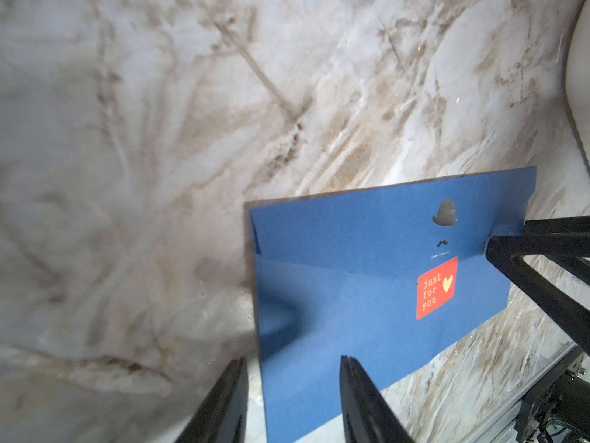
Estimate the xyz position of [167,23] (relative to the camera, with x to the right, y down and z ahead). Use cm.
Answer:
(-3.2, -4.7, 6.4)

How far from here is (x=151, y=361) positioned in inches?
3.07

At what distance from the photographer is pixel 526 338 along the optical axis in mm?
256

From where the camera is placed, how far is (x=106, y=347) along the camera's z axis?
0.234 feet

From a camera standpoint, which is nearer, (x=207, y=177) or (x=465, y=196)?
(x=207, y=177)

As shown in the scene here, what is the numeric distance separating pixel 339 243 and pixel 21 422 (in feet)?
0.35

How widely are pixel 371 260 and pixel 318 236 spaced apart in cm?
3.3

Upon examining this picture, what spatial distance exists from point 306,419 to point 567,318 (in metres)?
0.14

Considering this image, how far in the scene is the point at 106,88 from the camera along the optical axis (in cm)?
6.1

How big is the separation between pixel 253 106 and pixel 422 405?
21.2 cm

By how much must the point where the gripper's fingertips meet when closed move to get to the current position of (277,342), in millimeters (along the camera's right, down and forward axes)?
(-7, -8, 4)

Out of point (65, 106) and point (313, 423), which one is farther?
point (313, 423)

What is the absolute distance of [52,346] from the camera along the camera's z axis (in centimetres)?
6.5

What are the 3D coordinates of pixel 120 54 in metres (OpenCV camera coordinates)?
(-0.042, -0.038, 0.061)

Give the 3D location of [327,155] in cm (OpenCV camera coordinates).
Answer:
(1.2, -2.3, 9.5)

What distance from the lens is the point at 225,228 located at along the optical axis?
0.267ft

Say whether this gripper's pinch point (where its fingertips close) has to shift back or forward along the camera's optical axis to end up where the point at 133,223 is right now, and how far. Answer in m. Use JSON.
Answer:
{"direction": "back", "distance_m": 0.025}

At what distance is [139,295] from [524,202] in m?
0.24

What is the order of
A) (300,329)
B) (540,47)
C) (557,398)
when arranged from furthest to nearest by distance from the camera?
1. (557,398)
2. (540,47)
3. (300,329)

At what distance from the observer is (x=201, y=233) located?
0.256 feet

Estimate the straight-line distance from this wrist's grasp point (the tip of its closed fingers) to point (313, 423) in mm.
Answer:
48

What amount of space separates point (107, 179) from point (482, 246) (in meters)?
0.20

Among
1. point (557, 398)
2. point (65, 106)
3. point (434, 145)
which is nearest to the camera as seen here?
point (65, 106)

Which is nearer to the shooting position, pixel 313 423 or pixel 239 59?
pixel 239 59

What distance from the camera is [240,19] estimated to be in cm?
7.2

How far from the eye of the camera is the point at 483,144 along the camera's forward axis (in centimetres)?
14.3

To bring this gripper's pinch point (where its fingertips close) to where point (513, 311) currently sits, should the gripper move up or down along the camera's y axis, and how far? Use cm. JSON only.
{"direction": "down", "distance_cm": 2.3}
